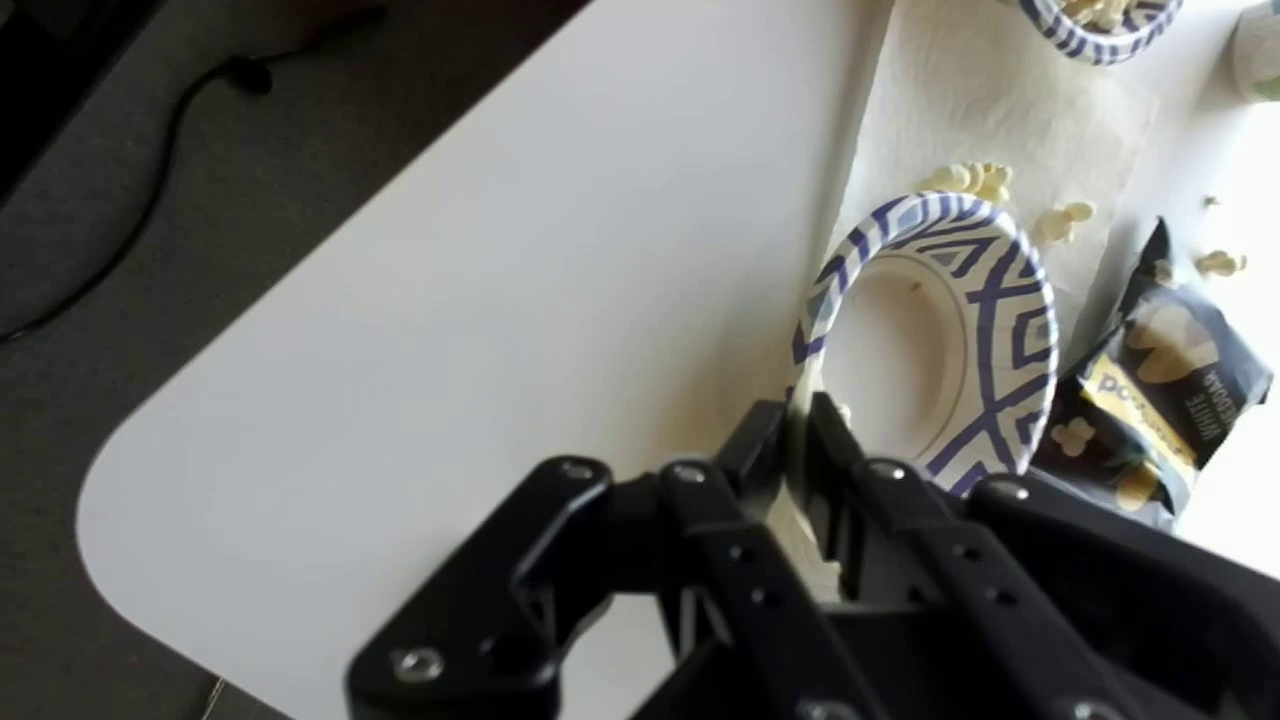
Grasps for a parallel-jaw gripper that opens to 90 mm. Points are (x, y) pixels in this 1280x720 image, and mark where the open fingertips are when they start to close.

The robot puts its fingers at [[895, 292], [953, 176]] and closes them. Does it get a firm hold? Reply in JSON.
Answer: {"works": true}

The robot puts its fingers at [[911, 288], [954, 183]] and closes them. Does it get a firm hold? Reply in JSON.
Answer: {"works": true}

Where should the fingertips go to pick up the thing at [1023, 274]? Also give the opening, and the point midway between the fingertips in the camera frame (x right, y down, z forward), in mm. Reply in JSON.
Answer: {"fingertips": [[932, 340], [991, 187]], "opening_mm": 75, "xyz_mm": [144, -45, 333]}

